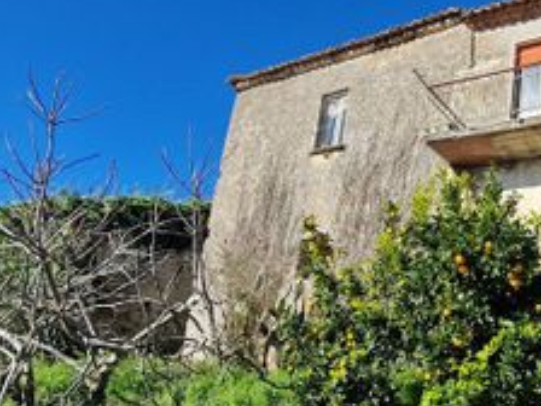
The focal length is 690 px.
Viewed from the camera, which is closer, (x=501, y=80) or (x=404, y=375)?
(x=404, y=375)

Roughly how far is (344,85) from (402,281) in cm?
760

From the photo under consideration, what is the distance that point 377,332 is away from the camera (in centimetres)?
756

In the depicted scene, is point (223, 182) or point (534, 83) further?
point (223, 182)

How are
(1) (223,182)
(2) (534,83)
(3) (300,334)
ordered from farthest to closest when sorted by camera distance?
(1) (223,182) > (2) (534,83) > (3) (300,334)

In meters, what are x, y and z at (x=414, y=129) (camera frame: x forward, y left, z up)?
(12.74, -2.71, 1.37)

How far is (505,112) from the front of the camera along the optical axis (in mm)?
10746

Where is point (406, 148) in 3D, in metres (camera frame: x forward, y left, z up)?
(12.72, -2.57, 1.01)

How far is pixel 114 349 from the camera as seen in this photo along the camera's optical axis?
21.0 feet

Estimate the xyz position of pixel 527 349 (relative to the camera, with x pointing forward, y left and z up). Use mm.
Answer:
(6658, -2635, -1496)

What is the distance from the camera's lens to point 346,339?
762 cm

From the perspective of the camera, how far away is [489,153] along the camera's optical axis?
429 inches

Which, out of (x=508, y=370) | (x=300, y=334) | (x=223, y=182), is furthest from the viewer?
(x=223, y=182)

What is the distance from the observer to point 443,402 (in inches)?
266

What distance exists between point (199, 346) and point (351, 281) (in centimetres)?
187

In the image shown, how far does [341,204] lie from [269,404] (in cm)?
549

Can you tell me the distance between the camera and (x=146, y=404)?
31.5 ft

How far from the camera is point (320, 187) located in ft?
45.6

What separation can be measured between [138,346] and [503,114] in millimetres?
7033

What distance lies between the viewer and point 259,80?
643 inches

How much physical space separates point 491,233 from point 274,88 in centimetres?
945

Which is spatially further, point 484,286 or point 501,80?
point 501,80

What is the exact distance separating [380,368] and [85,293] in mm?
3020
